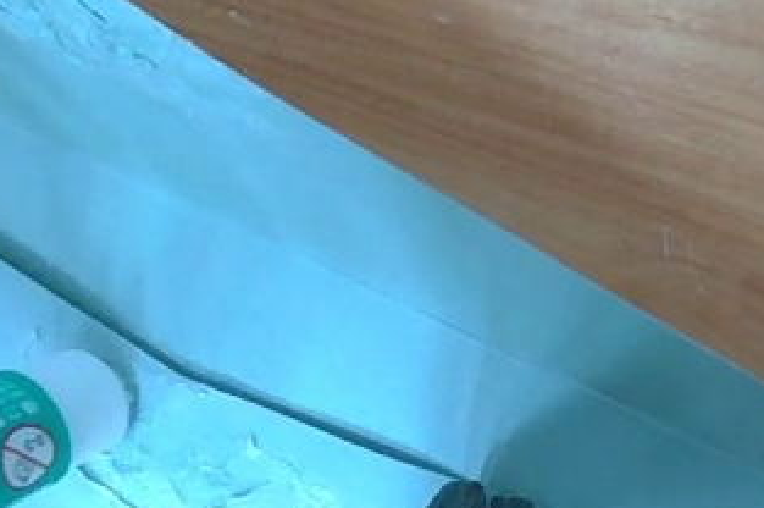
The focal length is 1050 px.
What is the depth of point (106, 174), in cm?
16.1
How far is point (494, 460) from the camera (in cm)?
15.0
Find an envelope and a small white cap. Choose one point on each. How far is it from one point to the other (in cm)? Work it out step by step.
Envelope: at (32, 186), depth ≈ 16.8 cm
Small white cap: at (84, 387), depth ≈ 16.7 cm
Offset in the image plane ≈ 3.4 cm
Depth offset = 16.8 − 16.7 = 0.1 cm
Straight-line distance = √(offset in the image plane² + depth offset²) = √(3.4² + 0.1²) = 3.4 cm
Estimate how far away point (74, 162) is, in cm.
16.3
